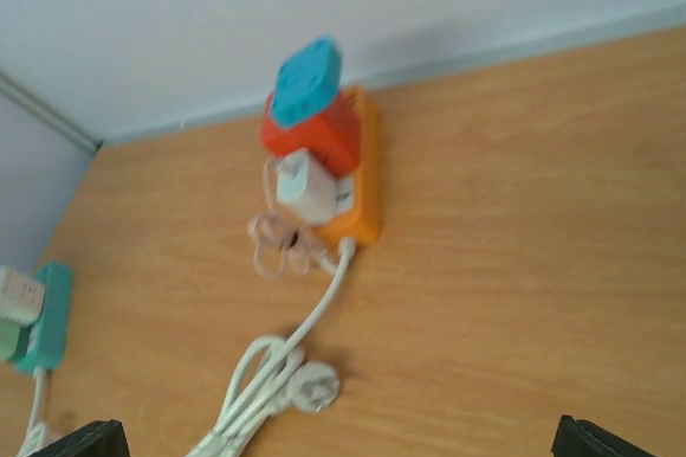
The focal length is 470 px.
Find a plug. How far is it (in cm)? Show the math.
Pixel: (10, 295)
Opposite edges: (6, 268), (6, 319)
Size in pixels = 319 - 268 = 51 px
Actual size ≈ 6.2 cm
Distance from the camera = focal length · actual size / size in pixels = 470 · 6.2 / 51 = 57.1 cm
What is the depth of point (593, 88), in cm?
33.2
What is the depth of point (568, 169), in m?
0.314
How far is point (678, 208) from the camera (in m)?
0.266
